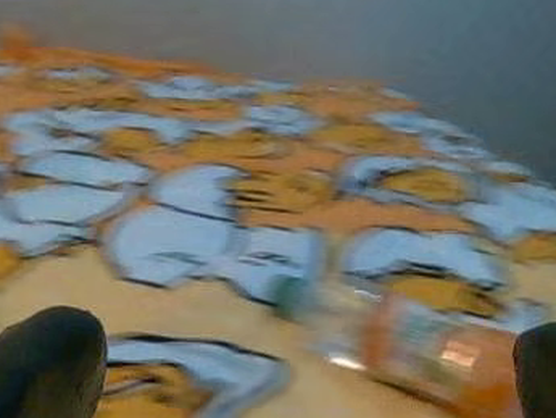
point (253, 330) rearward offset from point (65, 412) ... 33.2 cm
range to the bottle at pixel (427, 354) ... 36.1 cm
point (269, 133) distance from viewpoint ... 91.0 cm
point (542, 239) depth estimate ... 62.4 cm
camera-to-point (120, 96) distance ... 105.0 cm
